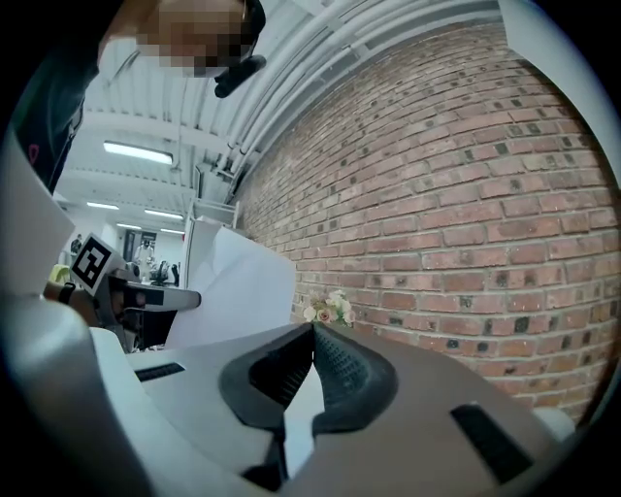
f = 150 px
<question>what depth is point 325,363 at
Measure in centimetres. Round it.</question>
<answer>8</answer>
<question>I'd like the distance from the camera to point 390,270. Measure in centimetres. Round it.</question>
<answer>45</answer>
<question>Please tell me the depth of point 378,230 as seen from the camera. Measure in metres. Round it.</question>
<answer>0.50</answer>
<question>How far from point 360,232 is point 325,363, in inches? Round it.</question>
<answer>21</answer>
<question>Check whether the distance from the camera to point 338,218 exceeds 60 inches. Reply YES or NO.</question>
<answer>NO</answer>
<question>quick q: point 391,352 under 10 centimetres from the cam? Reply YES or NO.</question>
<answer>YES</answer>
